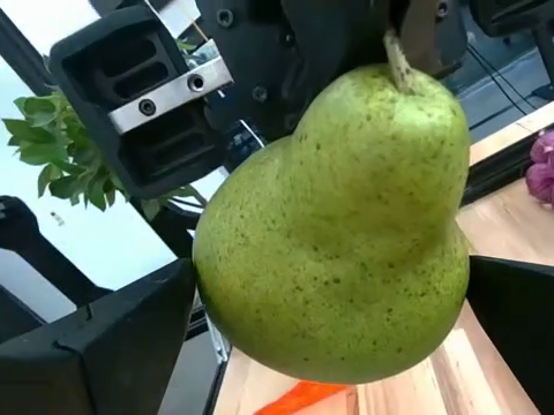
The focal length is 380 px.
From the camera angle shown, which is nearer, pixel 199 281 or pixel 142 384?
pixel 142 384

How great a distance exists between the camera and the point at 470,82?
324.5 cm

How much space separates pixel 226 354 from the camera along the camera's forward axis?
62.6 cm

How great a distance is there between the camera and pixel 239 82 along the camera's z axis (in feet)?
0.421

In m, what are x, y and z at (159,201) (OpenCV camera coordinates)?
(-0.135, -0.007, 0.436)

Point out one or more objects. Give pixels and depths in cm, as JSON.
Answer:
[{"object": "pear", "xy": [341, 231], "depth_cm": 8.1}]

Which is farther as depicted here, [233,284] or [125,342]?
[233,284]

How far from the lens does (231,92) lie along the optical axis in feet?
0.427

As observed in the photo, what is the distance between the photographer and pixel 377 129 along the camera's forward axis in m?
0.070

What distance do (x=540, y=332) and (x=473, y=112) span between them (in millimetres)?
3426

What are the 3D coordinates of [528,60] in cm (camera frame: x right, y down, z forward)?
(222.0, -130.4, 315.3)

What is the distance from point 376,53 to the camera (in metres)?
0.090

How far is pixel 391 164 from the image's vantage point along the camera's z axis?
0.071 metres

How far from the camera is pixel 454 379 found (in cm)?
35.1

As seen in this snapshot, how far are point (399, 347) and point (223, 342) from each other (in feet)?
1.953

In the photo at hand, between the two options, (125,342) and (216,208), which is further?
(216,208)

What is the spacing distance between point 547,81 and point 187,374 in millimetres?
3240

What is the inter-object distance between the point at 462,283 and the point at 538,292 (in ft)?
0.058
